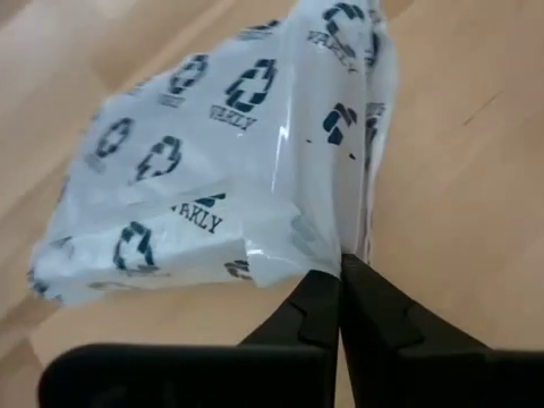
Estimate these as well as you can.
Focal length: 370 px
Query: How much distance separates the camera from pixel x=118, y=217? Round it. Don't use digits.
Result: Fifteen centimetres.
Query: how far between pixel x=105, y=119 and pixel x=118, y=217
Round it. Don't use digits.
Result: Six centimetres.
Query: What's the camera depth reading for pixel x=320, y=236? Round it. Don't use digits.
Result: Ten centimetres.
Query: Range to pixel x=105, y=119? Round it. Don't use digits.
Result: Eighteen centimetres.
